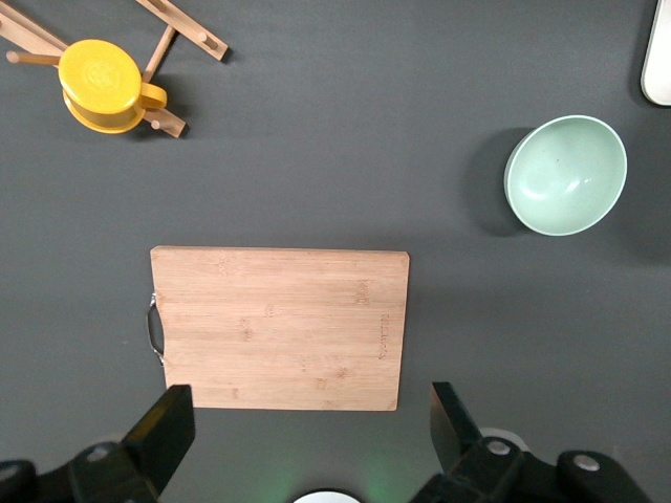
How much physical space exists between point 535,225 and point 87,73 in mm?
489

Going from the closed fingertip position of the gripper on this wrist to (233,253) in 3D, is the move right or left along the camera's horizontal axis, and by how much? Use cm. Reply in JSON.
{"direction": "left", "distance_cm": 12.3}

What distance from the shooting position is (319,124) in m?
0.484

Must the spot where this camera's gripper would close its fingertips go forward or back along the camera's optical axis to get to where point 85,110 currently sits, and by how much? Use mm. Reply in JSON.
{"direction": "forward", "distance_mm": 210}

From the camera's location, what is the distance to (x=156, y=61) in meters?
0.454

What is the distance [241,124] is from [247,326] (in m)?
0.260

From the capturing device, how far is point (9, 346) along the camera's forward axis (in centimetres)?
56.5

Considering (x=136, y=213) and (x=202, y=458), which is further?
(x=202, y=458)

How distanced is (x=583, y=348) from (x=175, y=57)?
65.5 cm

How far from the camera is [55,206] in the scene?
0.510 metres

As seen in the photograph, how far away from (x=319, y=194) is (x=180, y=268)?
202mm

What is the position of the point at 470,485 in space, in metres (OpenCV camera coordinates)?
(0.028, 0.049, 0.086)

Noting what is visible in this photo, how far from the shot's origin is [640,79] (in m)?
0.472

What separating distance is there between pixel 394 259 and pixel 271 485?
42.0 centimetres

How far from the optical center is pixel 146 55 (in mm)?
459

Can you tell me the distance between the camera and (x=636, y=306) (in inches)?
21.91

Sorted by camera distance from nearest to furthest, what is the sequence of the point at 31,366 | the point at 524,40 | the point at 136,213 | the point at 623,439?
the point at 524,40, the point at 136,213, the point at 31,366, the point at 623,439

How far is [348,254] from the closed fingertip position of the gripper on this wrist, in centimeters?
36.1

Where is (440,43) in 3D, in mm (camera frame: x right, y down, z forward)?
(116, -242, 460)

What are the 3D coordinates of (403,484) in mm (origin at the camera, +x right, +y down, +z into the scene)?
(103, 364, 642)

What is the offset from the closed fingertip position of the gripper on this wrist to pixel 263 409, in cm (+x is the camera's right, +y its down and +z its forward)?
(-10.0, 16.4, 43.4)

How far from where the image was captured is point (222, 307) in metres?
0.538

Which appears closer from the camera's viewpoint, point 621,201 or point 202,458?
point 621,201

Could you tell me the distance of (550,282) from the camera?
0.545 meters

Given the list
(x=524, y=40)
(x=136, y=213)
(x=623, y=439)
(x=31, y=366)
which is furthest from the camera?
(x=623, y=439)

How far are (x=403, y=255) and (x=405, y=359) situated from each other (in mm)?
159

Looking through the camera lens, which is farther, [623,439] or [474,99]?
[623,439]
